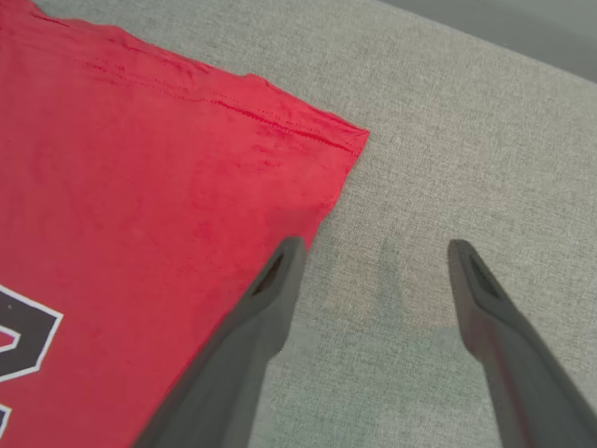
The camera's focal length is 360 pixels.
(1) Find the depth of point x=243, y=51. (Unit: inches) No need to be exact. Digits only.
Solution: 9
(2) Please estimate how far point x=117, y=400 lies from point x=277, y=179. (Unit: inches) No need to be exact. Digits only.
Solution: 6
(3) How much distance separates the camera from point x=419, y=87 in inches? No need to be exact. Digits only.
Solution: 8
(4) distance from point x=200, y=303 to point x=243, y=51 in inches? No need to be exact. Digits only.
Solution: 6
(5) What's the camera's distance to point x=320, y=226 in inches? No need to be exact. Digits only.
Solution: 8
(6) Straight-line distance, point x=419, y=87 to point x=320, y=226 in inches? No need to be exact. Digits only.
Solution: 4
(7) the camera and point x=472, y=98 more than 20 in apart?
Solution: Nope.
